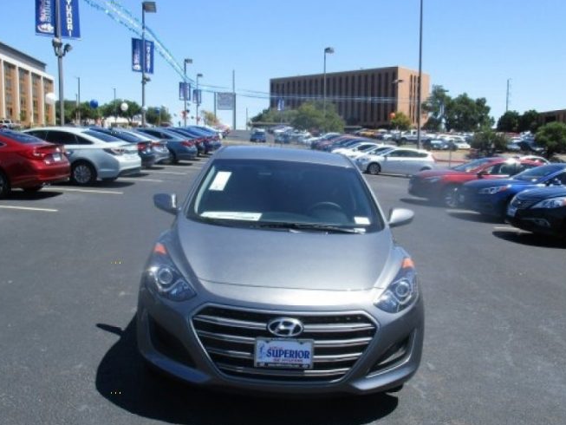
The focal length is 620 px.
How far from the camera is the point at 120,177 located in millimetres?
19632

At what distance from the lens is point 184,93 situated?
61.8 meters

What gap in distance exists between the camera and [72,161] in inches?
633

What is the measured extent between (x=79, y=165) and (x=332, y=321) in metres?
13.9

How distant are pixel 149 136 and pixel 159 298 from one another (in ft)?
71.5

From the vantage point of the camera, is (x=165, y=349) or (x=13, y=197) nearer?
(x=165, y=349)

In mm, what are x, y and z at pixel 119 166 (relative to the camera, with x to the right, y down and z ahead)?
(-4321, -1199, 16474)

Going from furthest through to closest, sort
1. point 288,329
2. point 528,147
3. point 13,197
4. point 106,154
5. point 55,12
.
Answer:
point 528,147, point 55,12, point 106,154, point 13,197, point 288,329

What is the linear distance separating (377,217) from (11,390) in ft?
9.42

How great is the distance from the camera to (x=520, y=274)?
26.4 ft

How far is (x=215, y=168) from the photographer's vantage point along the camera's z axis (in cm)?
529

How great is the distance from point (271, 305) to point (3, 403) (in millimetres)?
1792

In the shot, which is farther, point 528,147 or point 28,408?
point 528,147

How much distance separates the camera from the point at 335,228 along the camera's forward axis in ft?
15.1

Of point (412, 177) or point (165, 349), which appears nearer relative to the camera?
point (165, 349)

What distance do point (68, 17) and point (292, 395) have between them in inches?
938

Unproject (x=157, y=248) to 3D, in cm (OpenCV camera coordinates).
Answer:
(-86, 25, 425)

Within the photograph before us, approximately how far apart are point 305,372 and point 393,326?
60 cm

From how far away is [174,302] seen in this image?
3643 mm

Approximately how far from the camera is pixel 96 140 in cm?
1640

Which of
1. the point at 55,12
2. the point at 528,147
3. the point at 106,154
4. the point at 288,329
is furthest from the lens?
the point at 528,147

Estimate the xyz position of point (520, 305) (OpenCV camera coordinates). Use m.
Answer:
(2.46, 0.97, 6.46)

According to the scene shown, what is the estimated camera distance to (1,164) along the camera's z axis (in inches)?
510
